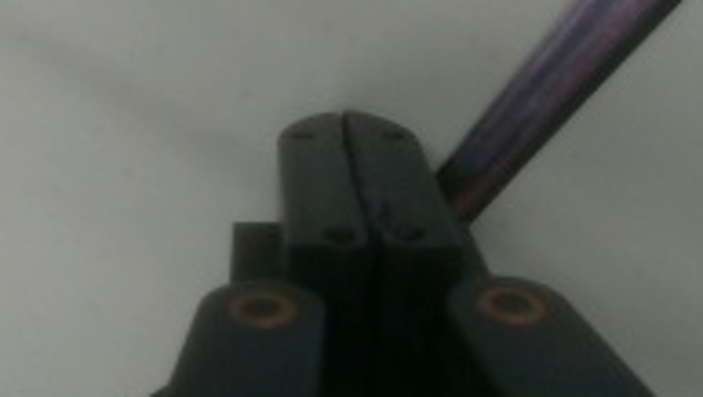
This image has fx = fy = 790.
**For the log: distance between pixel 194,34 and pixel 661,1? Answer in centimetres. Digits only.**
6.0

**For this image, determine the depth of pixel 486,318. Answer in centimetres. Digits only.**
7.0

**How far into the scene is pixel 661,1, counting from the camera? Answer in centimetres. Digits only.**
9.9

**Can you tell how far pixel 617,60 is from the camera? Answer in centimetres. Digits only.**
10.2

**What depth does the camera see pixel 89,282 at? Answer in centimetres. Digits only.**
12.1

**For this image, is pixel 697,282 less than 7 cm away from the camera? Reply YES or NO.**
NO.

